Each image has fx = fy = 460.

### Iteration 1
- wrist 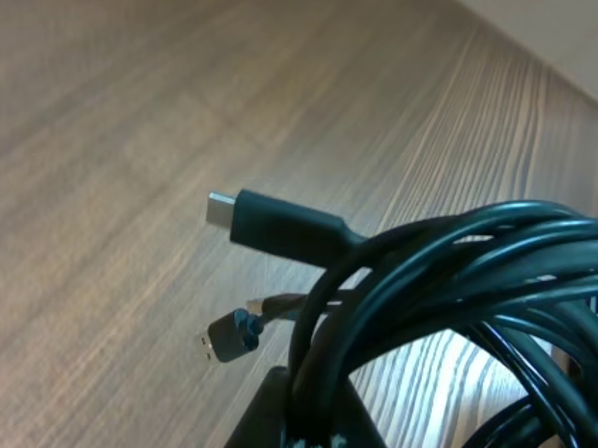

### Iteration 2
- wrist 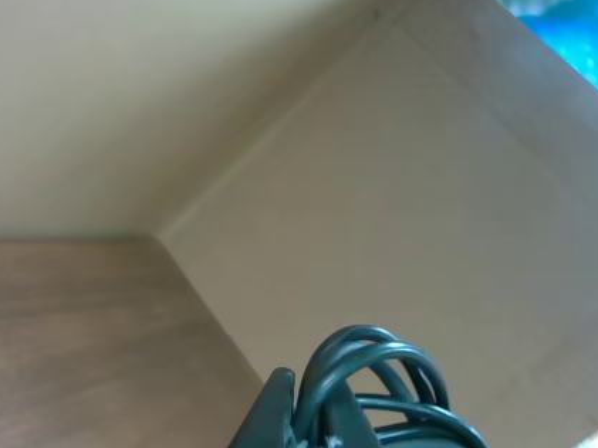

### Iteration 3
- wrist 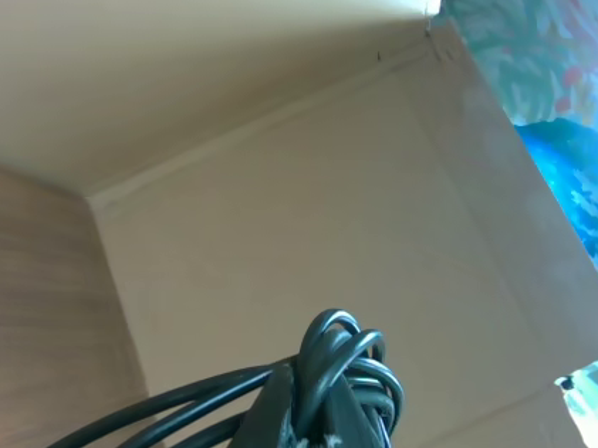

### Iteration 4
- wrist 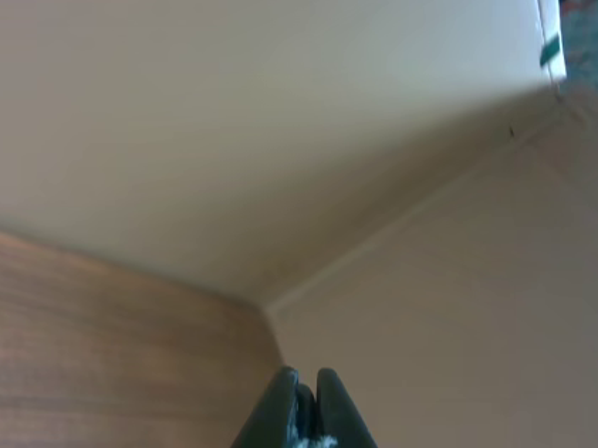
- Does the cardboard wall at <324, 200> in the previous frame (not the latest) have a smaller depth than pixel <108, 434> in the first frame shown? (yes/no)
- no
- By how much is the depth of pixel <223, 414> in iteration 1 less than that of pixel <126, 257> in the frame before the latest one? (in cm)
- 59.6 cm
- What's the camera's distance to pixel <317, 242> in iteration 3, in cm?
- 83.8 cm
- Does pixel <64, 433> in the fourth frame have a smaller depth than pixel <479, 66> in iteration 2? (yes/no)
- yes
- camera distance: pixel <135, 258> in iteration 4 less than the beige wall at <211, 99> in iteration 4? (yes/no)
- no
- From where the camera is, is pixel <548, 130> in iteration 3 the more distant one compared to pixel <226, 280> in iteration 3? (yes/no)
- yes
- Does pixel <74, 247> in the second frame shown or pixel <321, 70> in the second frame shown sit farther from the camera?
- pixel <321, 70> in the second frame shown
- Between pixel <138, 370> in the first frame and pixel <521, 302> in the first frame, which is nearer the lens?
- pixel <521, 302> in the first frame
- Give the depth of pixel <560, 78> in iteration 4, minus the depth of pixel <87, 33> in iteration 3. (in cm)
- 25.7 cm
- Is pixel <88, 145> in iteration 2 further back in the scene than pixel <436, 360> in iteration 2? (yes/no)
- no
